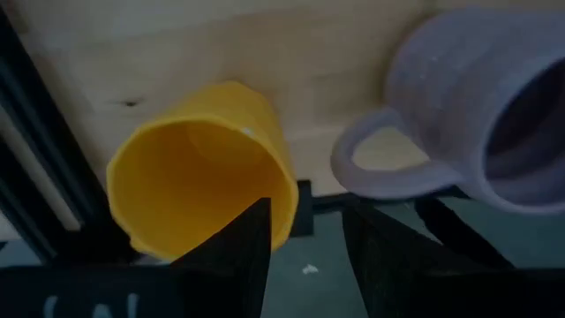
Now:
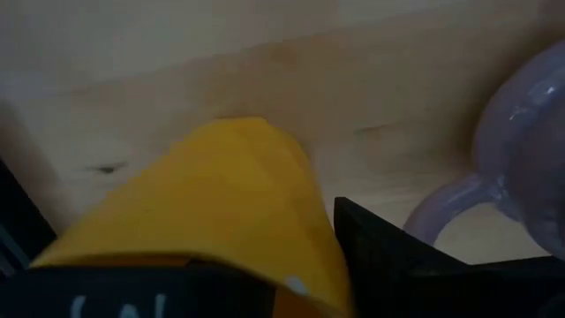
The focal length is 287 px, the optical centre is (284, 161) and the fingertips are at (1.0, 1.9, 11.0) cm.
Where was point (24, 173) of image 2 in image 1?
[65, 104]
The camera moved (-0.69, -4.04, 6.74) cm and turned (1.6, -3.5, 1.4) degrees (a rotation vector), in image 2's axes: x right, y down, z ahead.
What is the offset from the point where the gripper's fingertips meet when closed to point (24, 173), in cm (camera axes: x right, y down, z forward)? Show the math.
Same point in image 1: (65, 104)
Lens distortion: small
With the camera's turn undone = (65, 104) rotated by (-1.6, 3.5, -1.4) degrees = (91, 119)
Shift in x = 91 − 24 = 67 px
Pixels from centre = 91 − 284 = -193 px
Depth = (focal length × move right − pixels from centre × move ahead) / shift = (287 × (-0.69) − (-193) × 6.74) / 67 = (-198.03 − (-1300.82)) / 67 = 1102.79 / 67 = 16.5 cm
Right of the camera ≈ -15.2 cm
Down from the camera ≈ 0.7 cm
From the fingertips = (right, down, depth) − fingertips = (-15.2, 0.7, 16.5) − (1.0, 1.9, 11.0) = (-16.2, -1.2, 5.5) cm
Is that point where the fingertips would close? no
